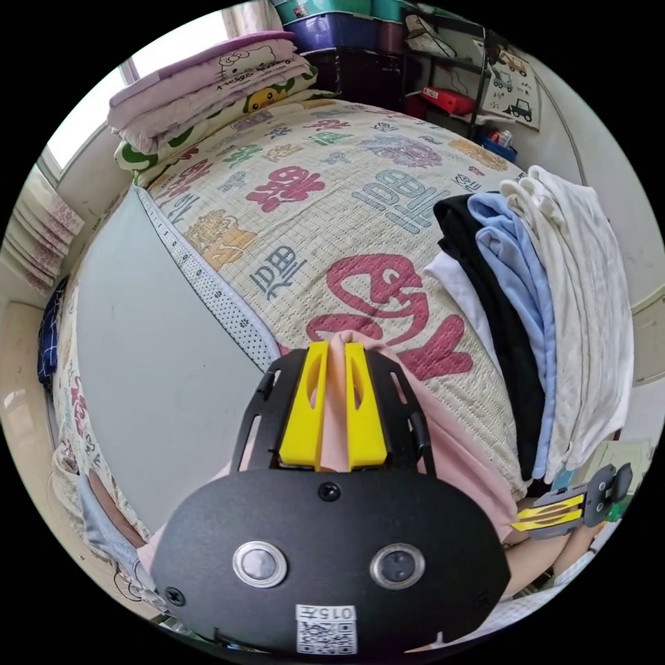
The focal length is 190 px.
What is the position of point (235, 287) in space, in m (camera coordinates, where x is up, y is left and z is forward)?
(0.080, 0.150, 0.268)

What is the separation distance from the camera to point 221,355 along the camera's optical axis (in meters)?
0.230

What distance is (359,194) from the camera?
30.1 cm

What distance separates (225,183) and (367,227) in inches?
14.97

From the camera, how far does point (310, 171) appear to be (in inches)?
12.89

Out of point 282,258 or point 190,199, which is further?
point 190,199

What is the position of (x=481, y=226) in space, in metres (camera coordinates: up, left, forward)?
(0.131, -0.171, 0.164)

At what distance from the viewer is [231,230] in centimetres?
29.6

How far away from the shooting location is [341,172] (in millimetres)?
321

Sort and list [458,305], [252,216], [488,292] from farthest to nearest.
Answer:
[252,216] → [458,305] → [488,292]

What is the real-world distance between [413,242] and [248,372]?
30.3cm

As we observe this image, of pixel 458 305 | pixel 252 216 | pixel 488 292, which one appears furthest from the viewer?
pixel 252 216

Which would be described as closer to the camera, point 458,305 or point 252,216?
point 458,305

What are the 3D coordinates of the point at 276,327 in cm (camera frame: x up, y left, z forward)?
(1.6, 7.5, 24.7)

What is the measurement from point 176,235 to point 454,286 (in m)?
0.531

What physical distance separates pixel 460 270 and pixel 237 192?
45.7 cm

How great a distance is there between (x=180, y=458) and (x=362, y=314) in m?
0.337

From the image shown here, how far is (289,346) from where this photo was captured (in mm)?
238

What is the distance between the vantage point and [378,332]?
0.240 meters

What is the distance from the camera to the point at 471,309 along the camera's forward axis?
221mm

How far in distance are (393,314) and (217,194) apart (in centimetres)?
47.3

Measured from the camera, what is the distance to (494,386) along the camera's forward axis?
21.2 cm
